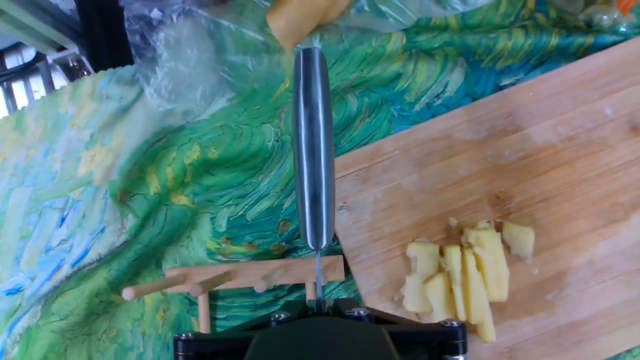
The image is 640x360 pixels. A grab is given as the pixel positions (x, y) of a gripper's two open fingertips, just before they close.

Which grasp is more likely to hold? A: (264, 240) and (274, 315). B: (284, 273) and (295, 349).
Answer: A

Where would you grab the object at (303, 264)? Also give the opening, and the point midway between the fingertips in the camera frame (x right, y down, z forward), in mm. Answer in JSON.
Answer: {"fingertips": [[258, 309], [259, 248]], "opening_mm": 51, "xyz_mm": [-55, 78, 383]}

